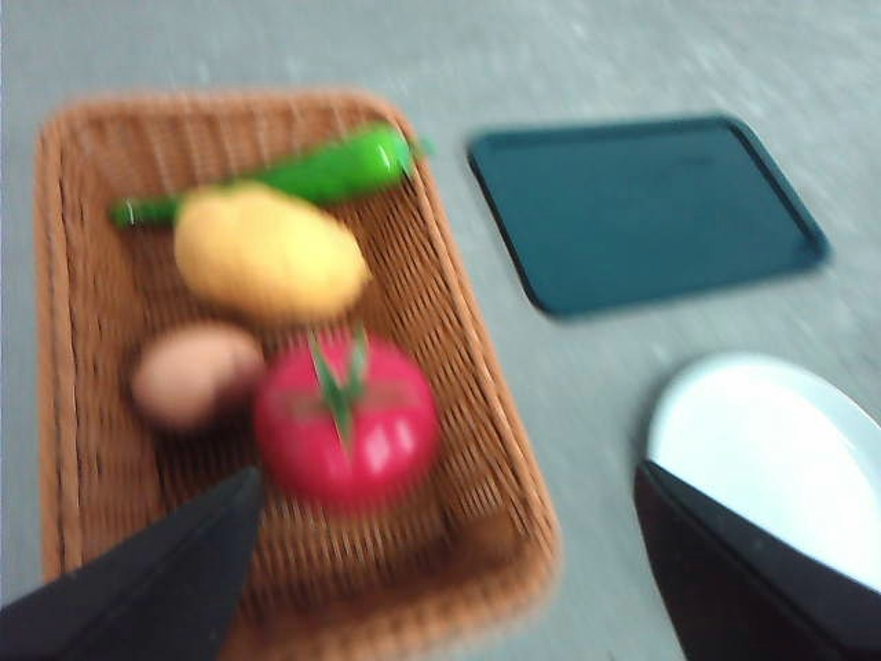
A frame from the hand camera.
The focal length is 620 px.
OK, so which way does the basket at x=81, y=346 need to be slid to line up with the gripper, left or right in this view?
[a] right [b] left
[a]
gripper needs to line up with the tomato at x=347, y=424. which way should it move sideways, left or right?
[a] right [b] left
[b]
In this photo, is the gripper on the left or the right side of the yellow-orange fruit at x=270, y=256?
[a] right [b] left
[a]
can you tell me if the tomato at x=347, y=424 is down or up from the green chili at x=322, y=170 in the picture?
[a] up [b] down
[b]
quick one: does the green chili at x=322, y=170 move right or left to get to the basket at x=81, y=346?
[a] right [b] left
[b]
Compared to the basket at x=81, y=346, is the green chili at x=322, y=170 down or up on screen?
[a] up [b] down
[a]
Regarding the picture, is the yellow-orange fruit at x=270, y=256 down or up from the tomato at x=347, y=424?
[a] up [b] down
[a]
